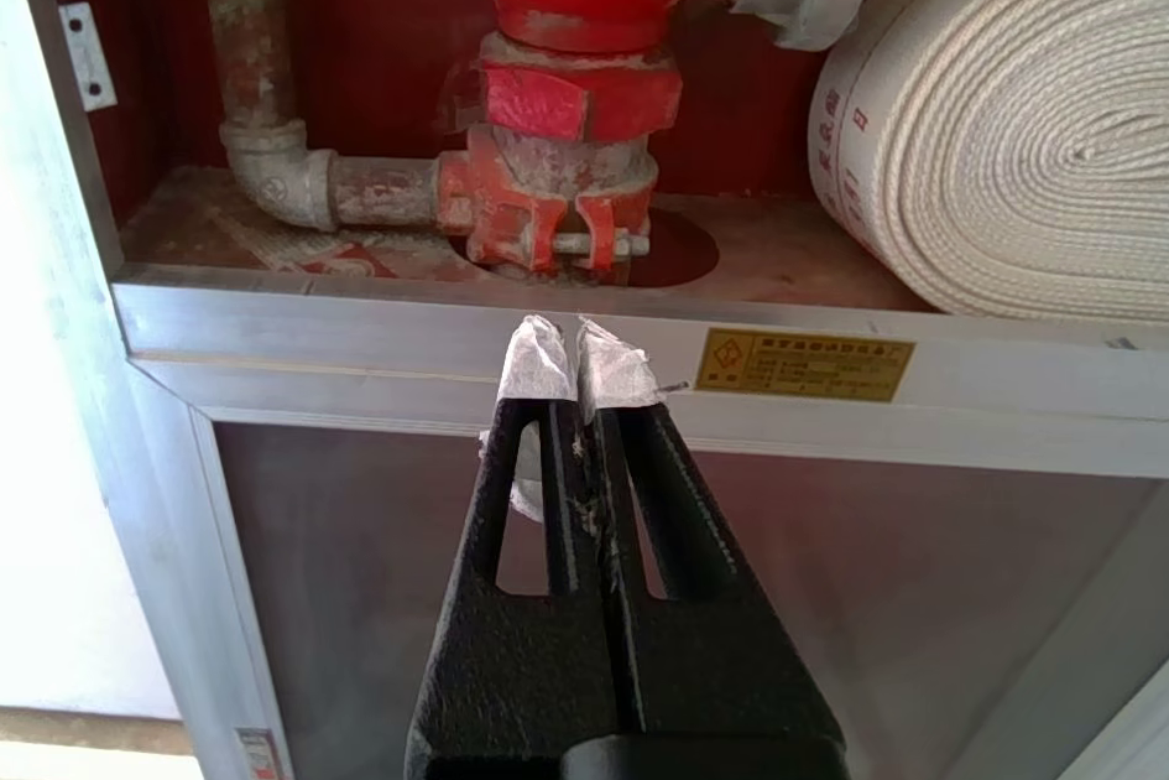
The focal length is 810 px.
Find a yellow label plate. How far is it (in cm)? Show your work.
Position in the image: (763, 363)
Edge pixels: (703, 359), (903, 371)
Size in pixels = √((903 − 703)² + (371 − 359)²) = 200 px
Real size ≈ 9.3 cm
Depth = focal length × real size / size in pixels = 810 × 9.3 / 200 = 37.7 cm
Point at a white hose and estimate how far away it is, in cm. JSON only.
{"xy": [1054, 109], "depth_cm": 34.1}
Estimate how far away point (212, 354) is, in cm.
38.0
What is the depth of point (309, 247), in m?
0.423
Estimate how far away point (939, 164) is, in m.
0.352
